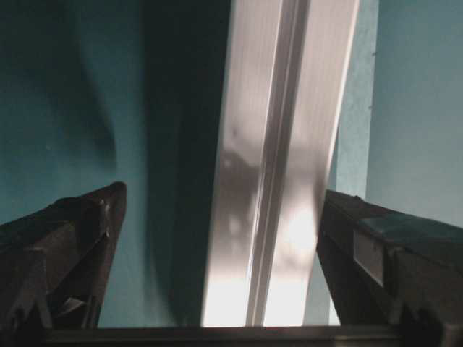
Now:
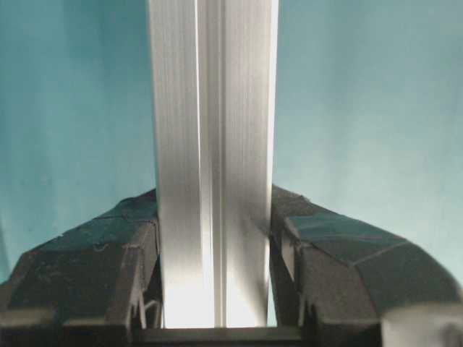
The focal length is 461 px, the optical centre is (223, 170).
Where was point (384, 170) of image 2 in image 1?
out of view
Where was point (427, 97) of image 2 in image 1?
out of view
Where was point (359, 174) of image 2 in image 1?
out of view
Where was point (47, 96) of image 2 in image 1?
out of view
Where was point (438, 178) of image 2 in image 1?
out of view
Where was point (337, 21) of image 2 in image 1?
out of view
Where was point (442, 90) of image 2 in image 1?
out of view
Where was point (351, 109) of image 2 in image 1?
out of view
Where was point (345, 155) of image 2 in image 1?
out of view
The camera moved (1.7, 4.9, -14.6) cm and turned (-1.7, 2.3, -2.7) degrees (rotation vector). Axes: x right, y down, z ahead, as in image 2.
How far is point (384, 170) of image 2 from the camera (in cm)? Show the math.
Match in image 1: out of view, so can't triangulate
Depth ~ 33.6 cm
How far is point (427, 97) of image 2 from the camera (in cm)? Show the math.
Match in image 1: out of view, so can't triangulate
Depth ~ 31.8 cm
